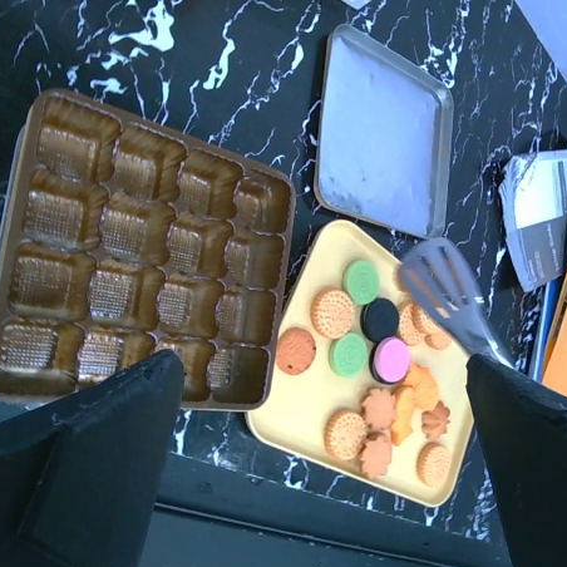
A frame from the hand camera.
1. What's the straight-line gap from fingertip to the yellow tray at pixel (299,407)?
31.1 centimeters
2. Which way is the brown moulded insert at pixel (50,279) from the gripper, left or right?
left
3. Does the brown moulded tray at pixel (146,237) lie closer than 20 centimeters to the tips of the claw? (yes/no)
no
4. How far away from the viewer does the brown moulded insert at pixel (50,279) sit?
31.7 centimeters
